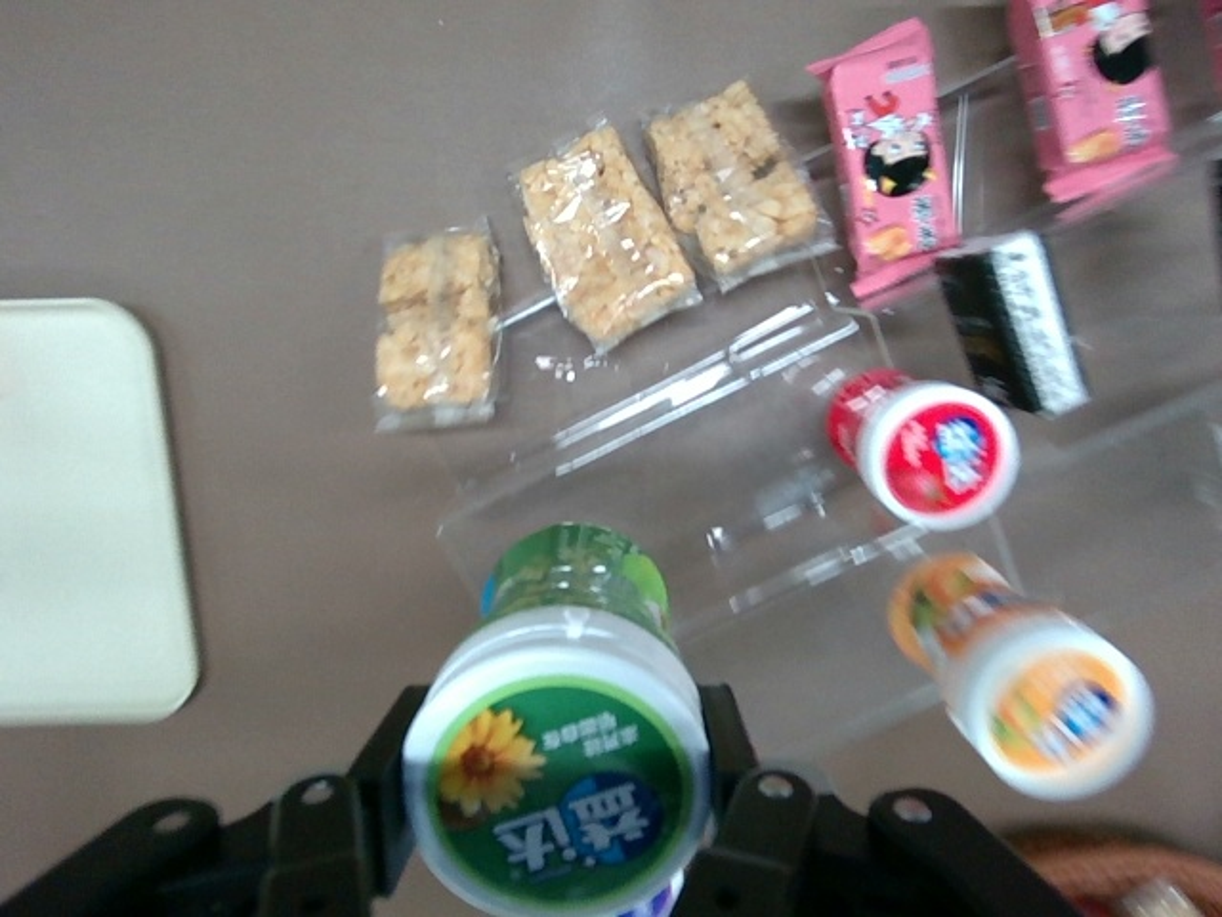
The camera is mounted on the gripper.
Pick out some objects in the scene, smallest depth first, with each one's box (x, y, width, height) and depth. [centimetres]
black snack box: [936, 231, 154, 185], 29.5 cm
pink snack package: [1008, 0, 166, 203], 34.8 cm
pink snack package: [808, 19, 151, 281], 35.0 cm
clear plastic tray: [439, 52, 783, 706], 44.8 cm
brown woven basket: [1023, 842, 199, 75], 46.3 cm
white plastic tray: [0, 300, 199, 424], 47.0 cm

